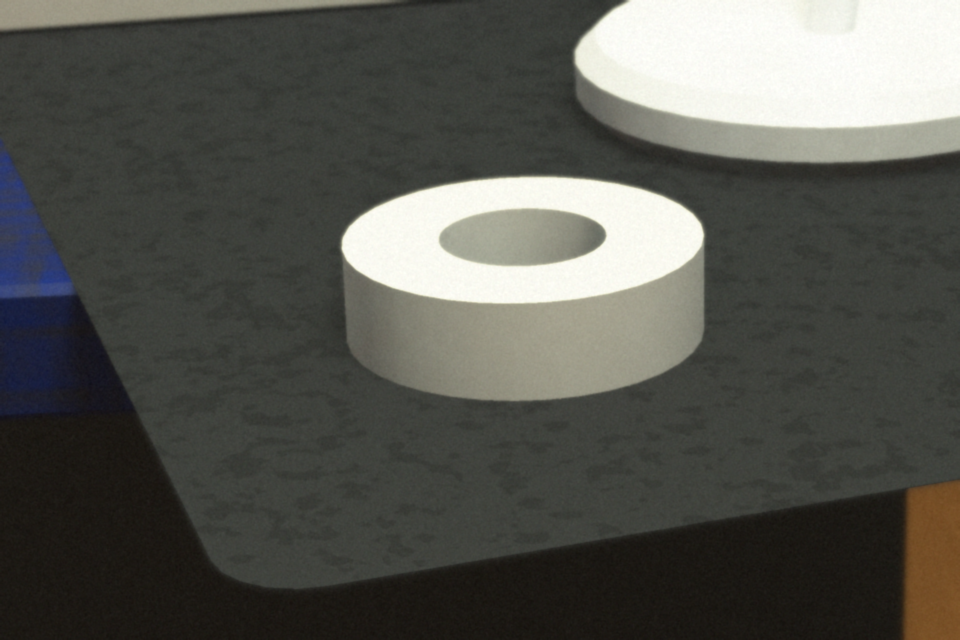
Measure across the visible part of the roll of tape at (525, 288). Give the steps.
Actual span ≈ 6.7 cm
Edges: (344, 288), (703, 288)
Span in pixels = 703 - 344 = 359 px
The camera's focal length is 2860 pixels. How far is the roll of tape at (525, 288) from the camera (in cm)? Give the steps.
Depth = focal length · actual span / span in pixels = 2860 · 6.7 / 359 = 53.4 cm
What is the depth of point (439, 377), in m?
0.519
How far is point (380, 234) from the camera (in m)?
0.545
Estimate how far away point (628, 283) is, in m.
0.517
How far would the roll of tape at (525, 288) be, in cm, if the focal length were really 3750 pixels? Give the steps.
Depth = focal length · actual span / span in pixels = 3750 · 6.7 / 359 = 70.0 cm
